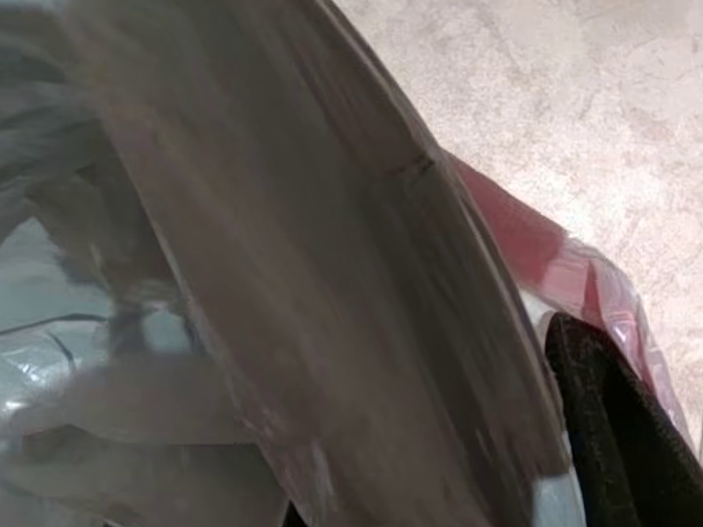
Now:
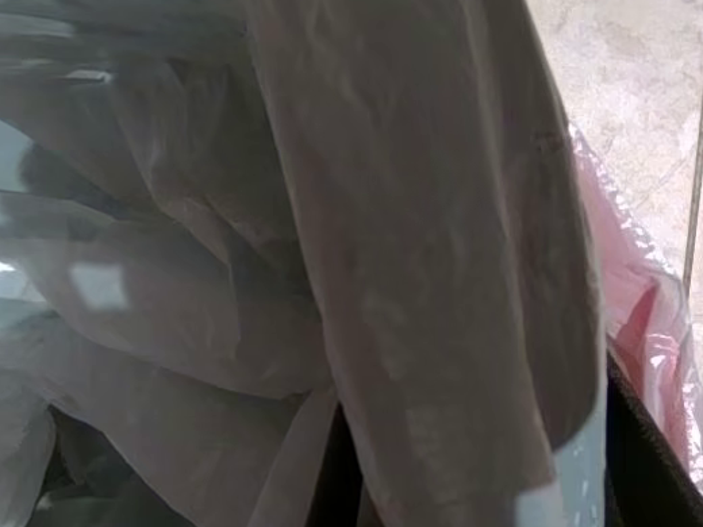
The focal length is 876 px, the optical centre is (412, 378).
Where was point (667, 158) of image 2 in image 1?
[691, 240]
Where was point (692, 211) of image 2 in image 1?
out of view
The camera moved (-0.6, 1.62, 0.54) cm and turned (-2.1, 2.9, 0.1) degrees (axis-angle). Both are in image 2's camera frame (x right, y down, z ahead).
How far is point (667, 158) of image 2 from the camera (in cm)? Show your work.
Match in image 1: (691, 240)
Lens distortion: small
With the camera's turn undone = (691, 240) rotated by (2.1, -2.9, -0.1) degrees = (644, 209)
Parallax in y = 209 - 158 = 51 px
Pixels from centre = 209 - 378 = -169 px
Depth = (focal length * move down - pixels from centre * move ahead) / parallax = (876 * 1.62 - (-169) * 0.54) / 51 = (1419.12 - (-91.26)) / 51 = 1510.38 / 51 = 29.6 cm
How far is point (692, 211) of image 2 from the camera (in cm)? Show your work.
Match in image 1: out of view, so can't triangulate
Estimated depth: about 30.3 cm
